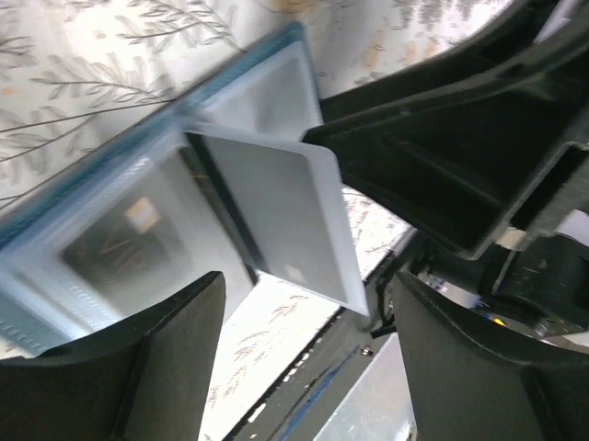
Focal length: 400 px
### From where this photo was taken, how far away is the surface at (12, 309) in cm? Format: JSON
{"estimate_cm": 12.9}

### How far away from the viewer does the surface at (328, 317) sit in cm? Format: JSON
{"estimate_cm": 30.1}

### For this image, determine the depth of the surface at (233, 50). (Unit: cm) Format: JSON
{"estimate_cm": 15.6}

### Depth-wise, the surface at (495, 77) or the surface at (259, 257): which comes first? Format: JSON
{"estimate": "surface at (495, 77)"}

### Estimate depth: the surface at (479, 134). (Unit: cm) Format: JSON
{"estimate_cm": 13.8}

